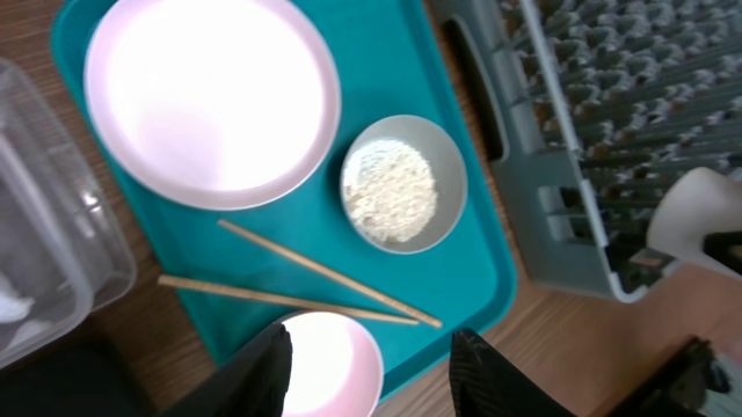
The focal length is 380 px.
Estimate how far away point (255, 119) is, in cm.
32.1
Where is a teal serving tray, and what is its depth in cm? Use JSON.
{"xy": [452, 279], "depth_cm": 40.2}
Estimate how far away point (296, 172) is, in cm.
32.5
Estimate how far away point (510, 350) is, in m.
0.438
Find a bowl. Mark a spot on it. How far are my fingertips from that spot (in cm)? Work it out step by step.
Where the fingertips would meet: at (368, 343), depth ≈ 9.5 cm
Bowl: at (410, 129), depth ≈ 34.2 cm
Ahead = object depth - fingertip depth = 34.2 - 9.5 = 24.7 cm
Right of the fingertips ≈ 3.6 cm
Down from the fingertips ≈ -10.7 cm
Straight-line distance = √(ahead² + right² + down²) = √(24.7² + 3.6² + (-10.7)²) = 27.2 cm
